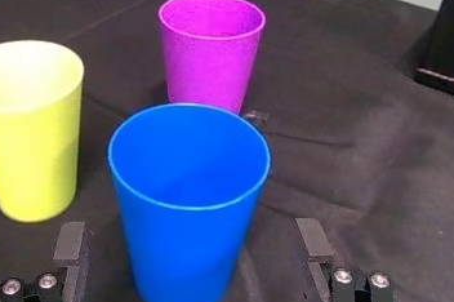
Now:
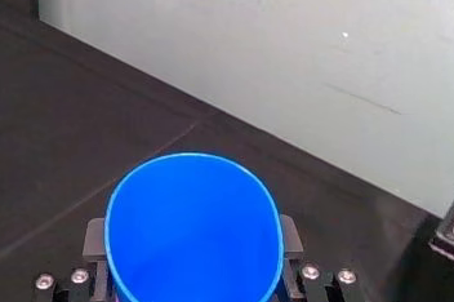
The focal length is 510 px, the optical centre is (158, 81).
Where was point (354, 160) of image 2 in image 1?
hidden
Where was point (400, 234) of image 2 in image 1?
[417, 26]
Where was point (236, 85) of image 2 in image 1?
out of view
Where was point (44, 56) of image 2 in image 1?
out of view
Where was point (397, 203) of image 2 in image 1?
[412, 7]
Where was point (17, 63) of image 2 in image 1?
out of view
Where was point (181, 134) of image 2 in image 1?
out of view
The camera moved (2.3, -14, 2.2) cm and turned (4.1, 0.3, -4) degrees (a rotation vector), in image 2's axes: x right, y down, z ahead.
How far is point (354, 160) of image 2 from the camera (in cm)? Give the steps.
Same point in image 1: hidden, so can't triangulate
Depth ≈ 81.1 cm
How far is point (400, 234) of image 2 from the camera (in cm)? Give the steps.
Same point in image 1: (417, 26)
Lens distortion: small
Without the rotation = (417, 26) rotated by (-4.1, -0.3, 4) degrees = (415, 81)
Disparity in y = 81 - 234 = -153 px
Pixels from centre = 81 - 81 = 0 px
Depth = (focal length · move down - pixels from centre · move ahead) / disparity = (510 · (-14) - 0 · 2.2) / (-153) = (-7140 - 0) / (-153) = -7140 / (-153) = 46.7 cm
